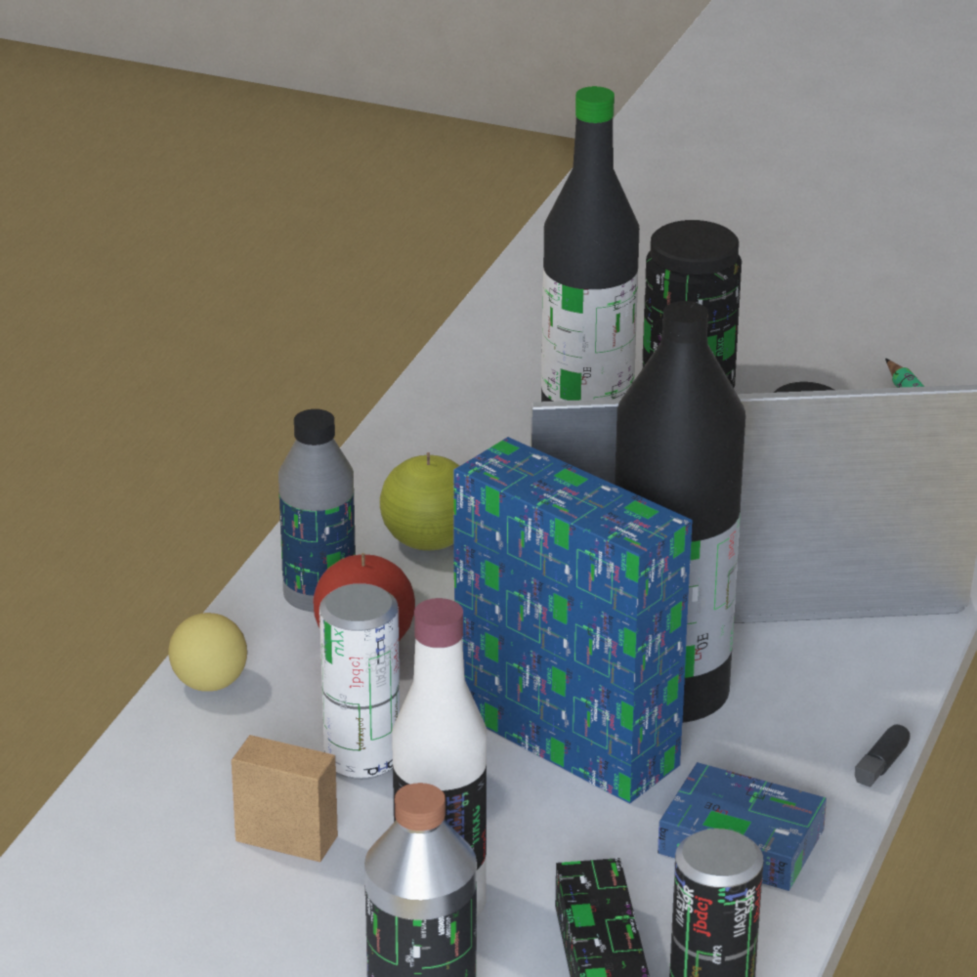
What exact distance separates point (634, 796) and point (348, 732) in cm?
20.1

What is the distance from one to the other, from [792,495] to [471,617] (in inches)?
10.12

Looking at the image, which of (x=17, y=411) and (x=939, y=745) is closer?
(x=939, y=745)

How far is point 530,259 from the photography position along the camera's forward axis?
2714mm

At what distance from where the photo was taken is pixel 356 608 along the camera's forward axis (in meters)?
2.01

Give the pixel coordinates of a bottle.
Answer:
[590,269]

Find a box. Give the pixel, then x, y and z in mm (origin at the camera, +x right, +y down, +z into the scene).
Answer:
(573, 615), at (57, 86, 2008)

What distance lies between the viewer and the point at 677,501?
202.7cm

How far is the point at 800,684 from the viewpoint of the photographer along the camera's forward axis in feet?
7.12

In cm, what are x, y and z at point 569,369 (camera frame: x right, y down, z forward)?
(6.5, -9.5, 239.9)

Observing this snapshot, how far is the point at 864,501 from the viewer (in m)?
2.16

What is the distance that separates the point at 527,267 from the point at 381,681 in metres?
0.76

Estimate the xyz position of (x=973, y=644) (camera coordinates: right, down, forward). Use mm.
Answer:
(363, 116, 2233)

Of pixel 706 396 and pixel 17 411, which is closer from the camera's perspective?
pixel 706 396

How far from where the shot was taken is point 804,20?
3.17 m

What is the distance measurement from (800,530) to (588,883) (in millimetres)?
376

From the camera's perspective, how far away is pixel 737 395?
6.695ft

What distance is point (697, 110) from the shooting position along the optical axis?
117.21 inches

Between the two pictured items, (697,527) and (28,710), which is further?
(28,710)
